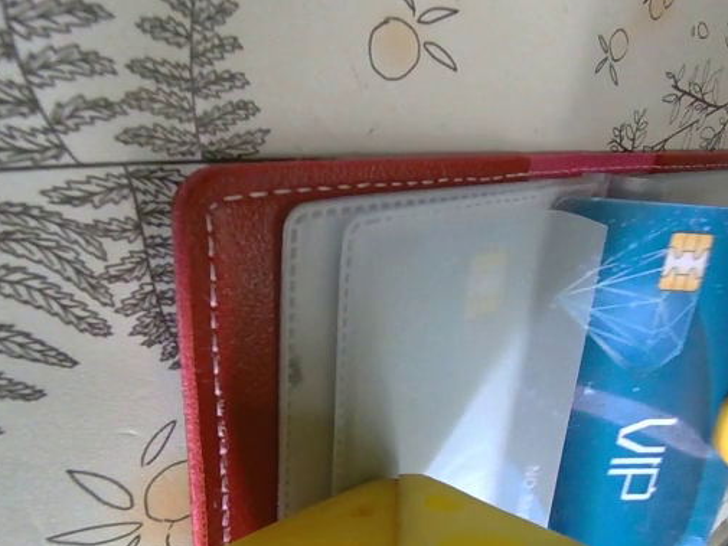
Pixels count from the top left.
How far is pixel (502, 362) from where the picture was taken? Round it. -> 4 inches
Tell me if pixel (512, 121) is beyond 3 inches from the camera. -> yes
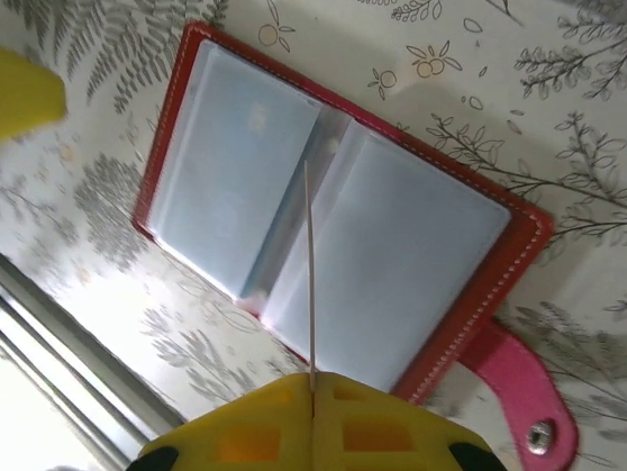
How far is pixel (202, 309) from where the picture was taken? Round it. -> 9 inches
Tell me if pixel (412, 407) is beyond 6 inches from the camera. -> no
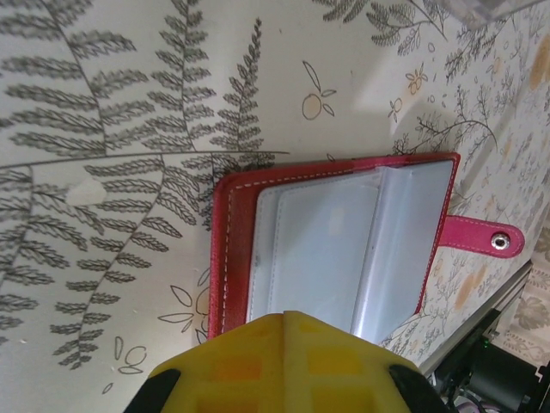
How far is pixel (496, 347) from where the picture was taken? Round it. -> 15 inches
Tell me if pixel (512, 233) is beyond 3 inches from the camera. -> yes
